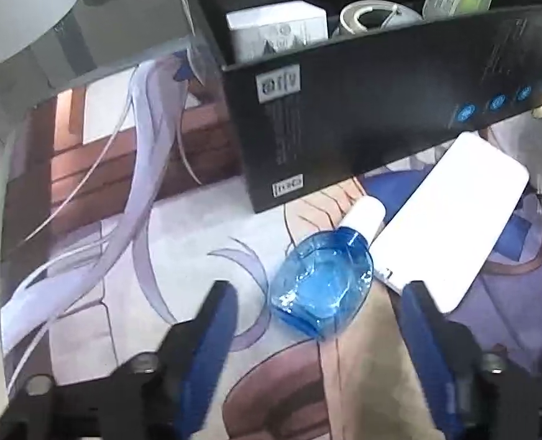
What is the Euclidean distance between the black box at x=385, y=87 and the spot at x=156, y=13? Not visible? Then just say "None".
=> 0.212 m
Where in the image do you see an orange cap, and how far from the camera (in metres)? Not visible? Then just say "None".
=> None
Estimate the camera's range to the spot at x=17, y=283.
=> 0.146 m
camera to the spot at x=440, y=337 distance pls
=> 0.085 m
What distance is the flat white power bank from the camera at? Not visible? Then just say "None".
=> 0.137 m
